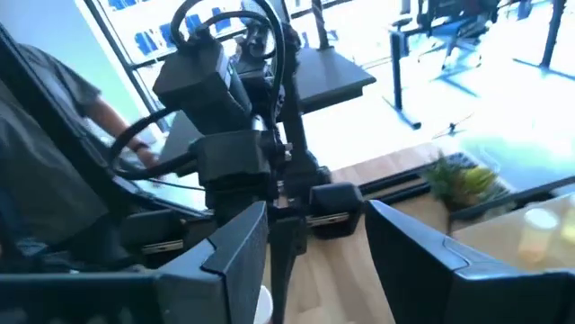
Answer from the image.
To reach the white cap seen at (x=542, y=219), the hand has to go right.
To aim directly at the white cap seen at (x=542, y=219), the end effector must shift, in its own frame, down.
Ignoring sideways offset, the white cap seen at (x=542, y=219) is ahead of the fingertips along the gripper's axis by 17.1 cm.
